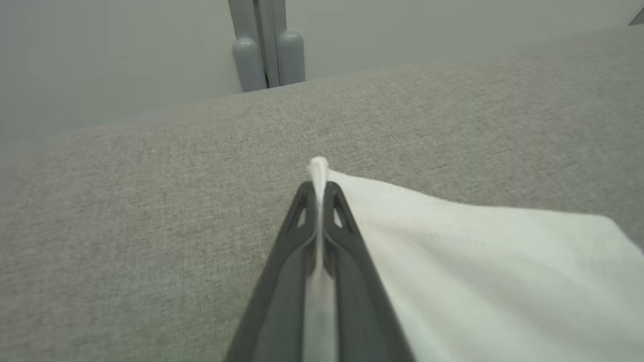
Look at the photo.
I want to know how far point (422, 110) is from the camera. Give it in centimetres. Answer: 16.5 cm
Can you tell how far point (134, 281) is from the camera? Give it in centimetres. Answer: 10.1 cm
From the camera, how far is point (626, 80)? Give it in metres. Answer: 0.192 m
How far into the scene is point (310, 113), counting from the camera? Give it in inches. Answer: 6.4 in
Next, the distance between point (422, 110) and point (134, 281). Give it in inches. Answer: 6.3 in
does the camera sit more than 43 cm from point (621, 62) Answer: no
